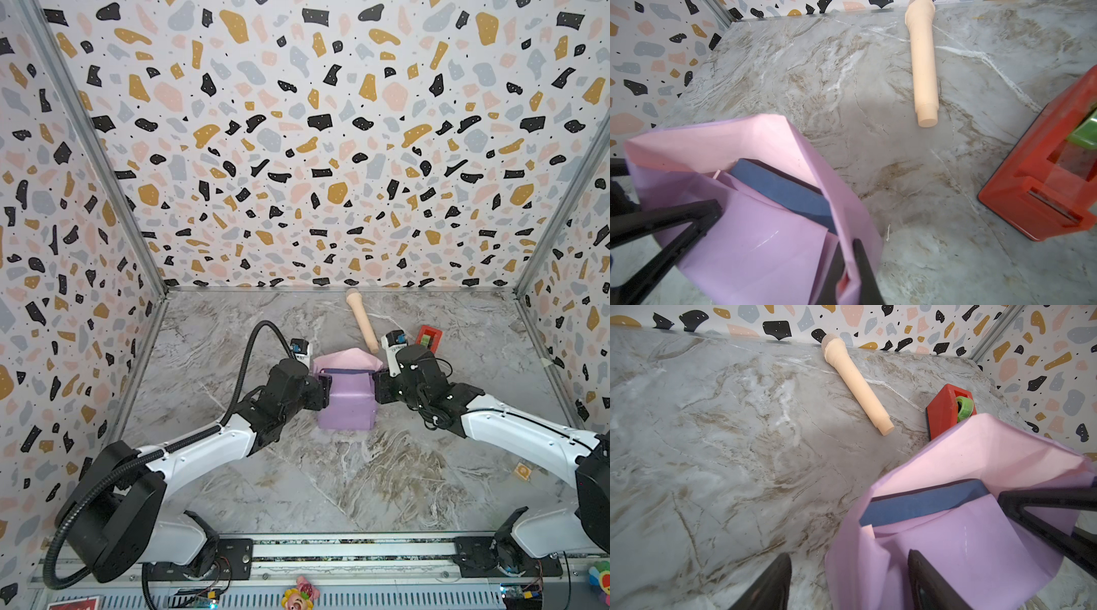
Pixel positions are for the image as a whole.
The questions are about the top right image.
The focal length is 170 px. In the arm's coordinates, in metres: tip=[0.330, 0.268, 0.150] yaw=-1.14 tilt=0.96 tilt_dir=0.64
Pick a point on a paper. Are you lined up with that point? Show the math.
Paper: at (757, 253)
Where the gripper would land if it went straight down: (879, 244)
Error right in the picture ≈ -0.061 m
Error up in the picture ≈ -0.003 m
Picture right, in the arm's axes = (cos(yaw), sin(yaw)) = (cos(-1.14), sin(-1.14)) = (0.418, -0.909)
Picture up, in the arm's axes = (-sin(yaw), cos(yaw)) = (0.909, 0.418)
Move = error right × picture right + error up × picture up = -0.061 × (0.418, -0.909) + (-0.003) × (0.909, 0.418) = (-0.028, 0.054) m
New position = tip + move = (0.330, 0.268) + (-0.028, 0.054) = (0.302, 0.322) m
Length of the move = √((-0.028)² + 0.054²) = 0.061 m
Lined up (within 0.02 m)? 0.061 ≥ 0.02, so no
